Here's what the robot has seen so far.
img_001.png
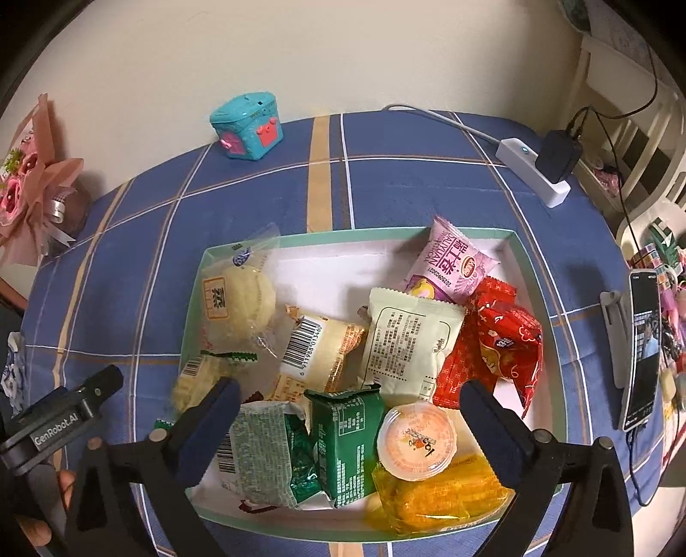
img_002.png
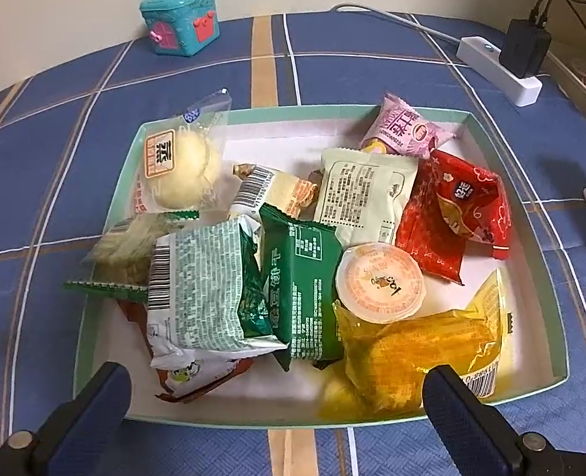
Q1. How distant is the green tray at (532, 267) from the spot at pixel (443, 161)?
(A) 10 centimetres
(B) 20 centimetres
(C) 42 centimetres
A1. (A)

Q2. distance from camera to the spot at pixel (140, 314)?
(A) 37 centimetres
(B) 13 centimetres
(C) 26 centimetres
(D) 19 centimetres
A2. (D)

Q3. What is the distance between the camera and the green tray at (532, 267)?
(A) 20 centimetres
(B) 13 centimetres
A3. (A)

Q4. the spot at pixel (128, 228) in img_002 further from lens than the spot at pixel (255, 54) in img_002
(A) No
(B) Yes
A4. (A)

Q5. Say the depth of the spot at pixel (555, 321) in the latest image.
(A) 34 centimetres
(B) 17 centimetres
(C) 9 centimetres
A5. (B)

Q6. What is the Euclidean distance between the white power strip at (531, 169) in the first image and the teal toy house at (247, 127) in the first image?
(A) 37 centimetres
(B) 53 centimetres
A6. (A)

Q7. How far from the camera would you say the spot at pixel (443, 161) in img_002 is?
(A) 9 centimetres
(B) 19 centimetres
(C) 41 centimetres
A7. (B)

